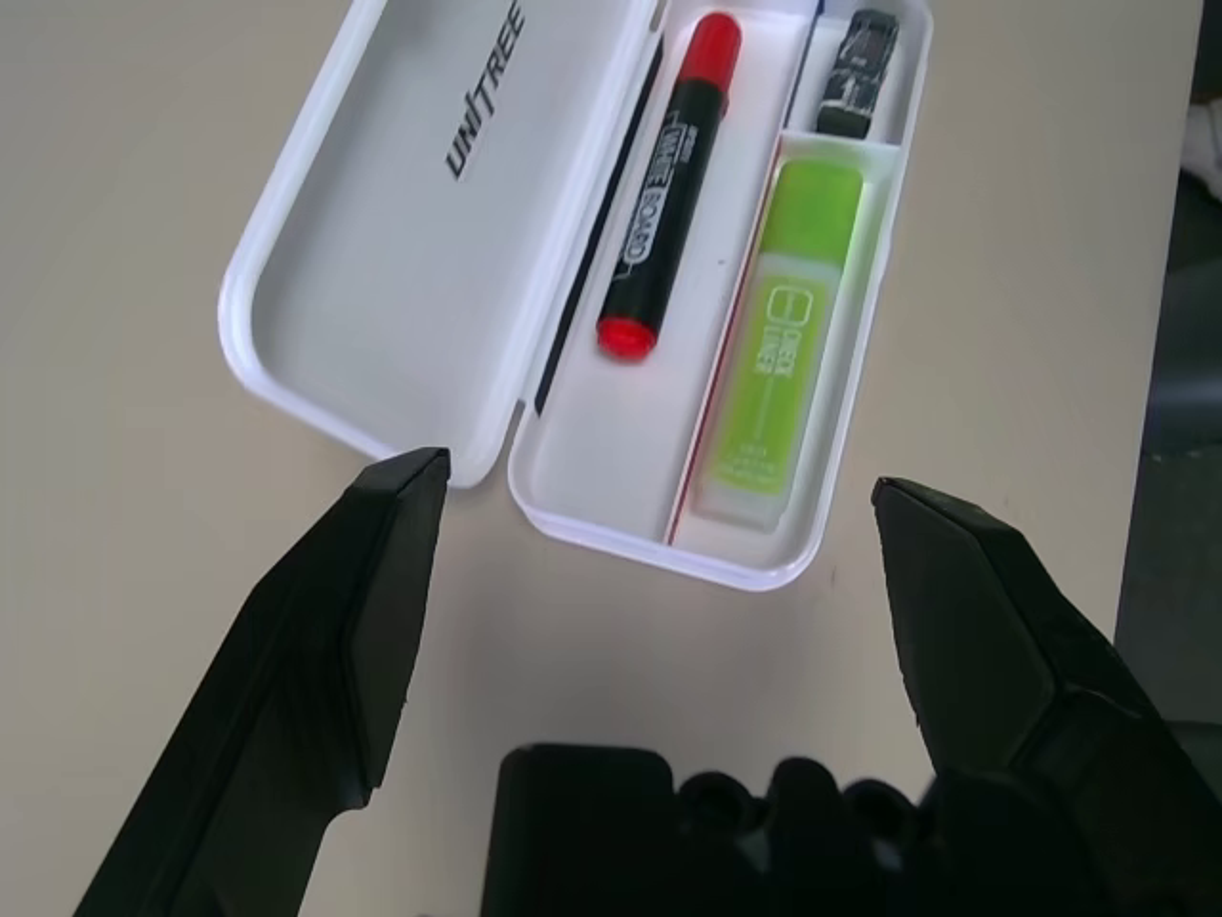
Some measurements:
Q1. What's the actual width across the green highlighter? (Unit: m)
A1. 0.024 m

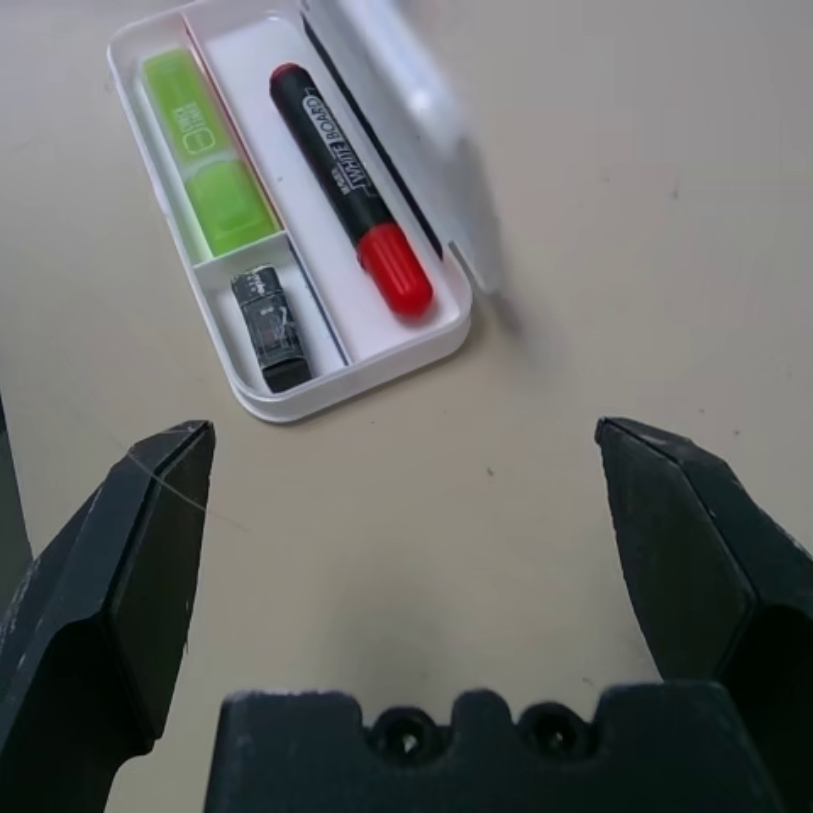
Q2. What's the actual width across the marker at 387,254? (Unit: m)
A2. 0.017 m

